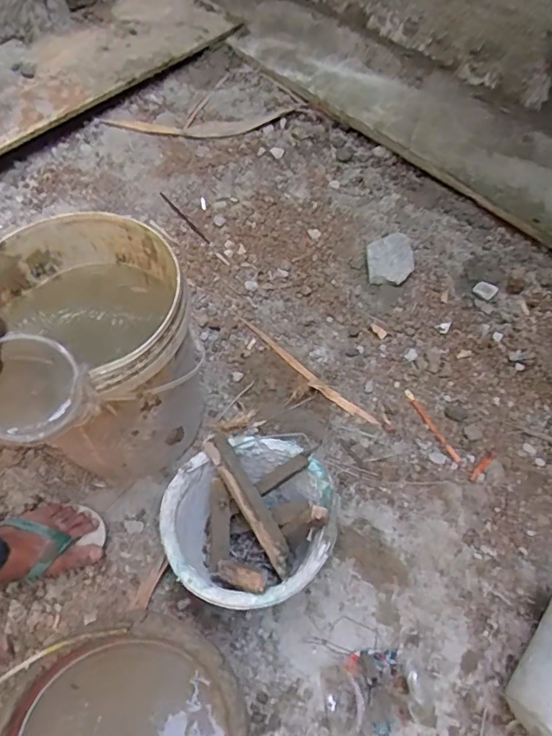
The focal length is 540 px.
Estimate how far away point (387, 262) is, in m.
1.252
